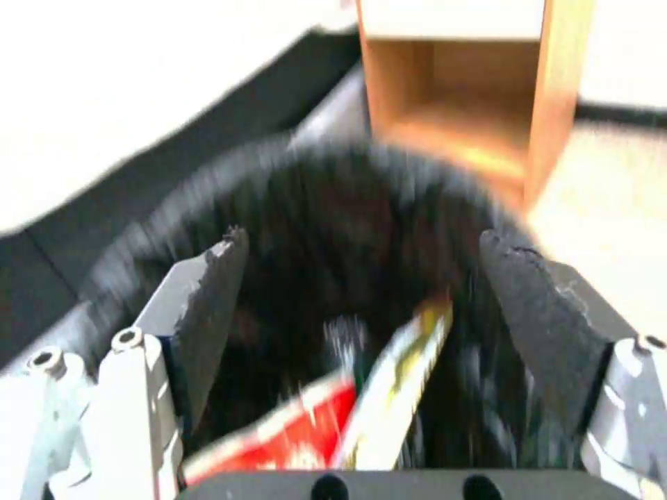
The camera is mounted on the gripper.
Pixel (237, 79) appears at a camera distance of 24.0 inches.
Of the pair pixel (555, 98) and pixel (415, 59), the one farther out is pixel (415, 59).
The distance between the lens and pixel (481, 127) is 32.4 inches.
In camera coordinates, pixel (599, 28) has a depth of 29.5 inches.
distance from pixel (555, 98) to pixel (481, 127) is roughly 7.1 inches
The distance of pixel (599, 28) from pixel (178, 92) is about 34.9 inches.
